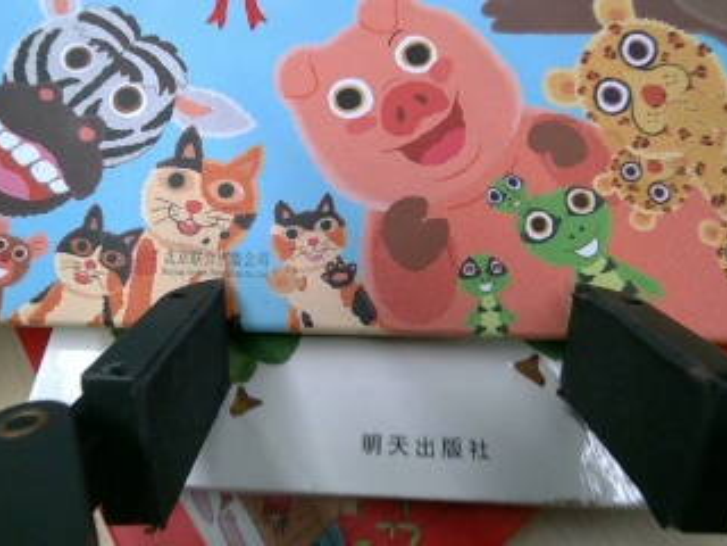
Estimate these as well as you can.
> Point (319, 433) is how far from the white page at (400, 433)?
1.6 centimeters.
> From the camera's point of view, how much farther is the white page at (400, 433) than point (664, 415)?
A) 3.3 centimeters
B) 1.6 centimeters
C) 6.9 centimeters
A
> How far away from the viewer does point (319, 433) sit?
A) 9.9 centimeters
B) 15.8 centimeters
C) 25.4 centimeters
A
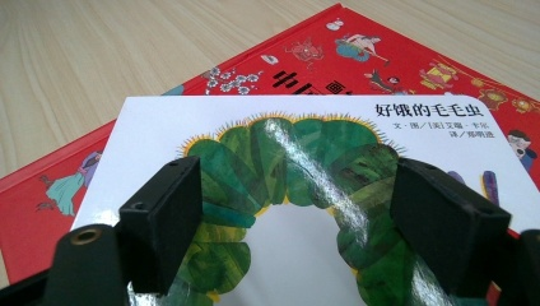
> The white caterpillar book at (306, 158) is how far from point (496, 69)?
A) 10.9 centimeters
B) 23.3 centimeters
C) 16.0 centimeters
C
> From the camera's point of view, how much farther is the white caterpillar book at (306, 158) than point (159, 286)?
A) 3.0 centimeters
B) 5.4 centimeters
B
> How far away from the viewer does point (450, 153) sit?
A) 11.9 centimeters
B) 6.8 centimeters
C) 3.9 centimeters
A
